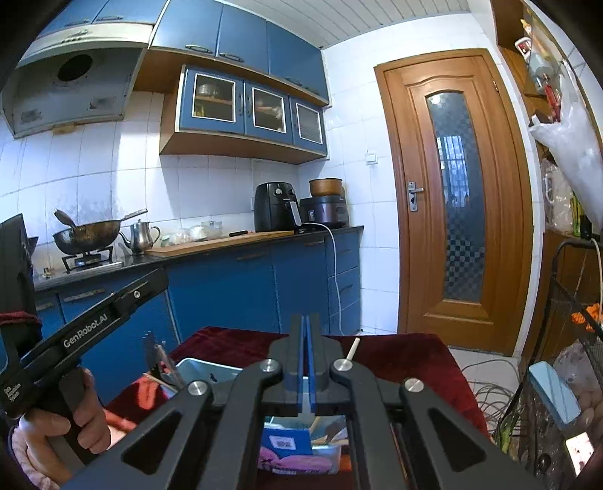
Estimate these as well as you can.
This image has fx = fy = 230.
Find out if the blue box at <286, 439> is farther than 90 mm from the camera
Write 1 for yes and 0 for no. 1
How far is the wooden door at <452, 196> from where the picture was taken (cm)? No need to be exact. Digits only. 108
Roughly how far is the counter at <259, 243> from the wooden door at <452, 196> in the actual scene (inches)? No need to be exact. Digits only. 43
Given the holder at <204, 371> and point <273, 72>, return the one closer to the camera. holder at <204, 371>
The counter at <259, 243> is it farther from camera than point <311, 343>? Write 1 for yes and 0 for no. 1
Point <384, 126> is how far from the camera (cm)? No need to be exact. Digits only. 125
